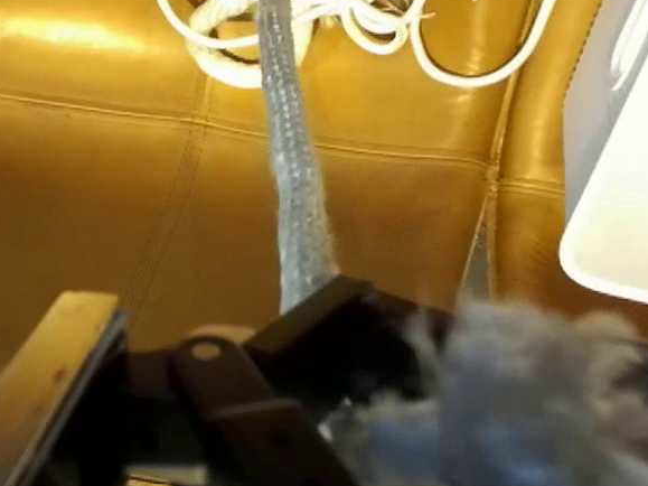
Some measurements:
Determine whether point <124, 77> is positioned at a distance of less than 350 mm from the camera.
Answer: No.
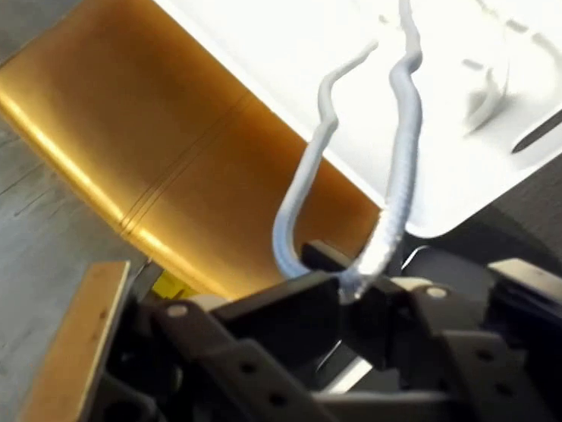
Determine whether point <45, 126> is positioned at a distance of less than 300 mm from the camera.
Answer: No.
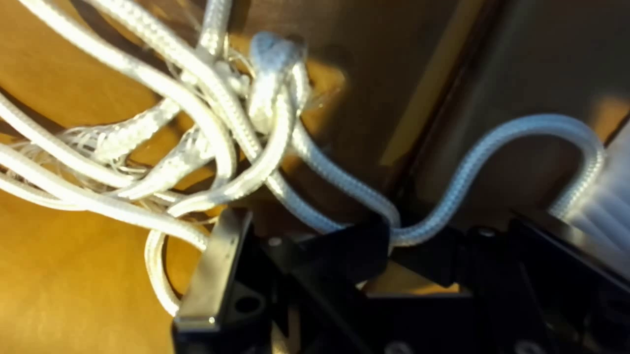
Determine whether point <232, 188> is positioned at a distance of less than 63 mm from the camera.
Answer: No.
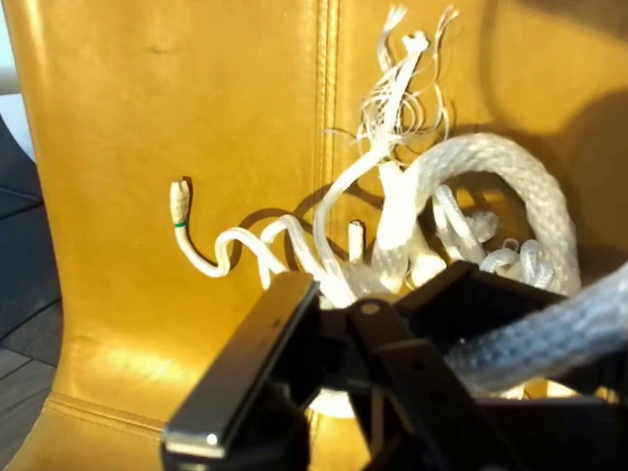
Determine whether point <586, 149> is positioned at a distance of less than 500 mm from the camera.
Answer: Yes.
